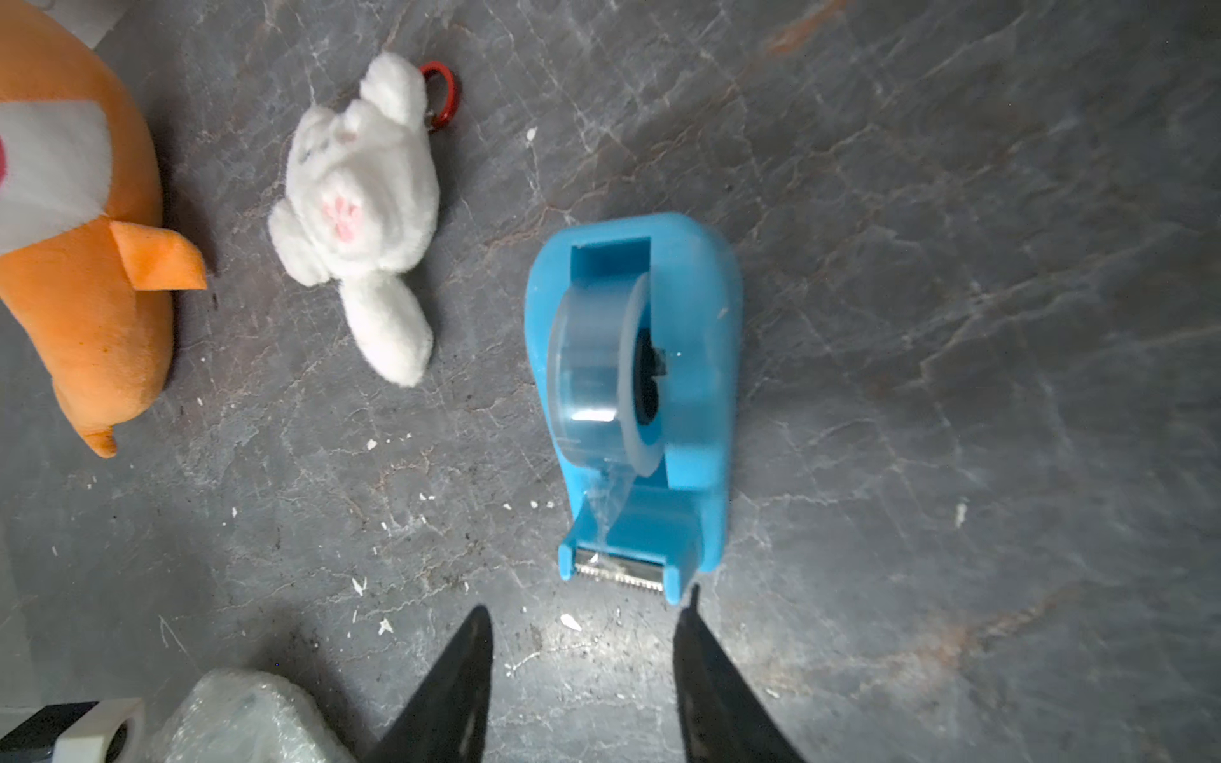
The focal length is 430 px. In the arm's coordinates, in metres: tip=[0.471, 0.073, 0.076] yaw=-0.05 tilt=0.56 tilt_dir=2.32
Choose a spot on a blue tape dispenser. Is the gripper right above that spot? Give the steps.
Blue tape dispenser: at (633, 290)
Going straight down, the gripper lands at: (631, 575)
Offset right in the image ≈ 0.002 m
Offset up in the image ≈ 0.070 m
Image right, in the arm's axes = (cos(yaw), sin(yaw)) = (cos(-0.05), sin(-0.05)) = (0.999, -0.050)
Image up, in the arm's axes = (-sin(yaw), cos(yaw)) = (0.050, 0.999)
Move = offset right × image right + offset up × image up = 0.002 × (0.999, -0.050) + 0.070 × (0.050, 0.999) = (0.005, 0.070) m
Goal = tip + move = (0.471, 0.073) + (0.005, 0.070) = (0.476, 0.143) m
Length of the move = √(0.005² + 0.070²) = 0.070 m
Lined up (within 0.02 m)? 0.070 ≥ 0.02, so no
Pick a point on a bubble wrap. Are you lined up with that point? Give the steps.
Bubble wrap: at (248, 716)
Going straight down, the gripper lands at: (631, 575)
Offset right in the image ≈ -0.219 m
Offset up in the image ≈ -0.127 m
Image right, in the arm's axes = (cos(yaw), sin(yaw)) = (cos(-0.05), sin(-0.05)) = (0.999, -0.050)
Image up, in the arm's axes = (-sin(yaw), cos(yaw)) = (0.050, 0.999)
Move = offset right × image right + offset up × image up = -0.219 × (0.999, -0.050) + (-0.127) × (0.050, 0.999) = (-0.225, -0.116) m
Goal = tip + move = (0.471, 0.073) + (-0.225, -0.116) = (0.246, -0.043) m
Length of the move = √((-0.225)² + (-0.116)²) = 0.253 m
Lined up (within 0.02 m)? 0.253 ≥ 0.02, so no
